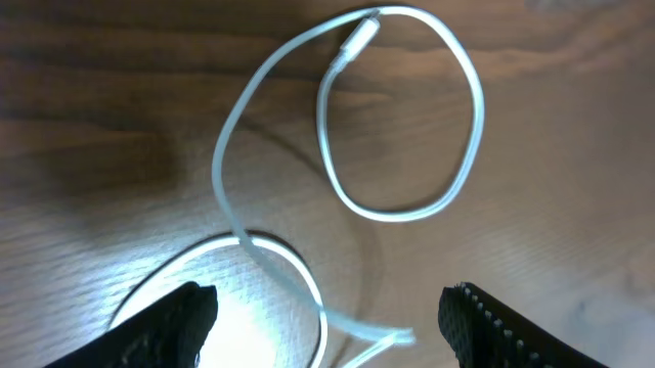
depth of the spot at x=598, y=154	0.241 metres
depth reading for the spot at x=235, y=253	0.140 metres
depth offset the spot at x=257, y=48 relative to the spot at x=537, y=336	0.064 metres
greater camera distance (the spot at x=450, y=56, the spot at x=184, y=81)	The spot at x=450, y=56
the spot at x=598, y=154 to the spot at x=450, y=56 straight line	0.160 metres
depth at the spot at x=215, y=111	0.127 metres
